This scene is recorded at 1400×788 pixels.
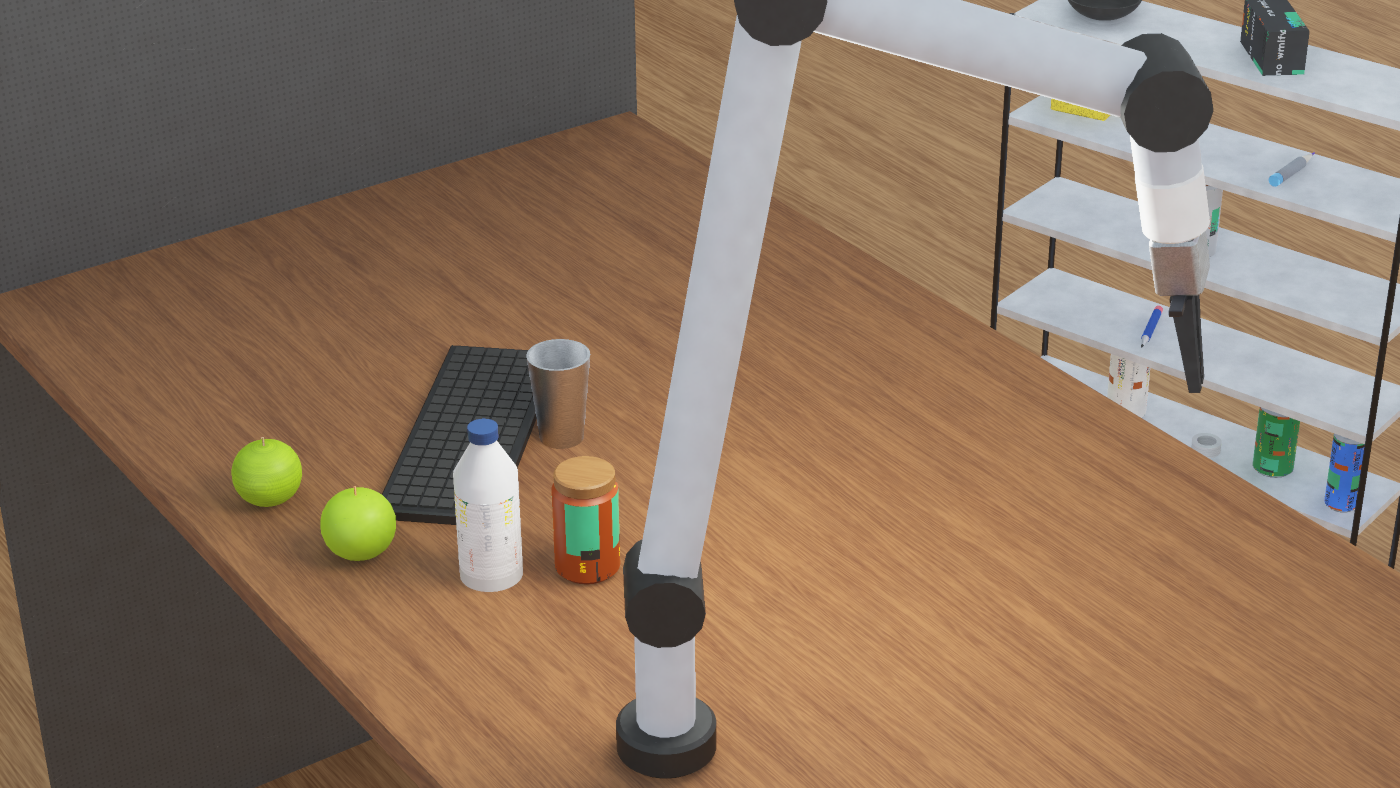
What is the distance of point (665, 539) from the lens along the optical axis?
2.152 m

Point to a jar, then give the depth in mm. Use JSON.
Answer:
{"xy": [585, 520], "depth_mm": 2483}

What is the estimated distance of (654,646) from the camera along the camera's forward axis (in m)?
2.192

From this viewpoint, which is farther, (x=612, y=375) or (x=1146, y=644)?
(x=612, y=375)

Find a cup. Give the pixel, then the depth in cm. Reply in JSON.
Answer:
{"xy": [559, 390], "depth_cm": 270.8}

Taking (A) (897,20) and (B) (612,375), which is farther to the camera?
(B) (612,375)

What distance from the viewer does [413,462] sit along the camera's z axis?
106.35 inches

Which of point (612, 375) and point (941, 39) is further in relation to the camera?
point (612, 375)

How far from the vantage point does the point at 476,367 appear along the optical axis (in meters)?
2.879

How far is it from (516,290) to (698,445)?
1.015m

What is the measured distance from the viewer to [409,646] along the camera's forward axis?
2440 millimetres

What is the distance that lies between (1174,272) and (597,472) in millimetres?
692

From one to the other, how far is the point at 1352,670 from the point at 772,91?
88.9 centimetres

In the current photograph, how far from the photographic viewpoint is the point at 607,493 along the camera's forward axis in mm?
2486

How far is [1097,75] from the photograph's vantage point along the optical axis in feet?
6.370

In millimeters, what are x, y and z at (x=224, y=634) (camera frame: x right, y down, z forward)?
(-673, 340, 3510)

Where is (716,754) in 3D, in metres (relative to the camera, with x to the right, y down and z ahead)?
(0.015, 0.333, 2.293)

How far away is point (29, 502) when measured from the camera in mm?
3230

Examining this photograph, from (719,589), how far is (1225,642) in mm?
505
